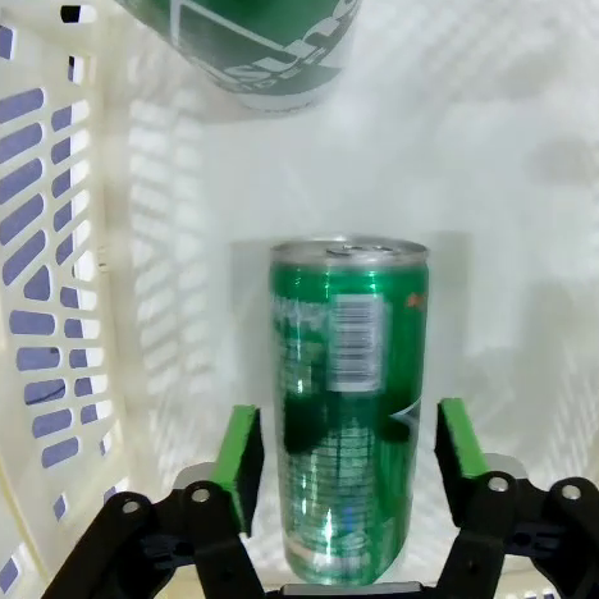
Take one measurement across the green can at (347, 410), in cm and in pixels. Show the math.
Real size ≈ 4.4 cm
Edges: (277, 410), (419, 410)
Apparent size = 419 - 277 = 142 px
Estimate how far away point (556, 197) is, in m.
0.173
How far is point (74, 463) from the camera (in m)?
0.137
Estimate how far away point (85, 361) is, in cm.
15.3
